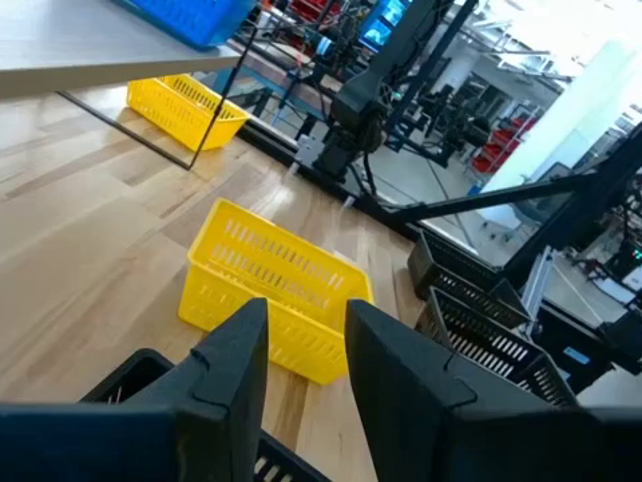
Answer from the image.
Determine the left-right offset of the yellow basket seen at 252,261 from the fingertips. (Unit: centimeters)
To line the gripper up with the yellow basket seen at 252,261, it needs to move 3.2 cm left.
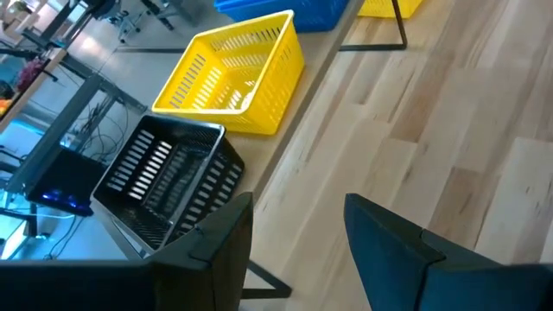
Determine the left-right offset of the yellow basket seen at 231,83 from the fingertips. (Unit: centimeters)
To line the gripper up with the yellow basket seen at 231,83, it needs to move 7.6 cm left.
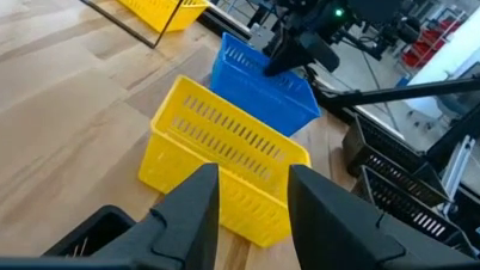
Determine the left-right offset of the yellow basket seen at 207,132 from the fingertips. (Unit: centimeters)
To line the gripper up with the yellow basket seen at 207,132, it needs to move 3.0 cm left.
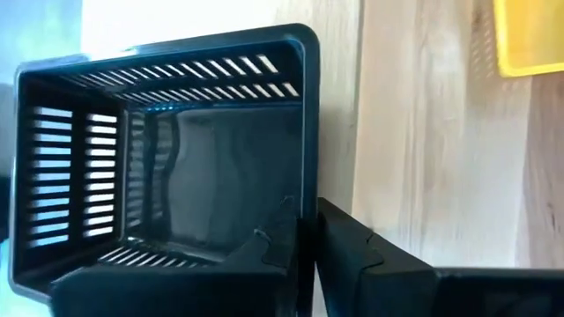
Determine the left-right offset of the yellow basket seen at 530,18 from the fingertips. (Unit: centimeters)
To line the gripper up with the yellow basket seen at 530,18, it needs to move 18.6 cm right.
